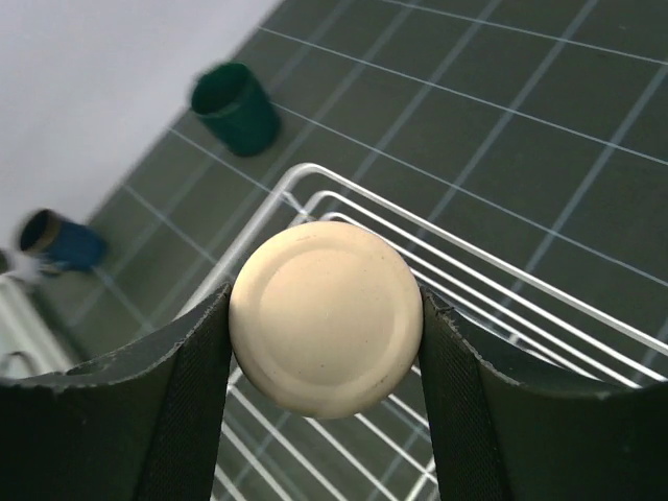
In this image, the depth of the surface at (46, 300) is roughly 55.6 centimeters.
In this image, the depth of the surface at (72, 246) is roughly 50.9 centimeters.
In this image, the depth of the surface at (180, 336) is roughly 10.0 centimeters.
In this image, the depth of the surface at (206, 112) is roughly 50.4 centimeters.
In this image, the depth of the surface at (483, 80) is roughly 46.6 centimeters.
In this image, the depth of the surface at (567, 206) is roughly 37.9 centimeters.
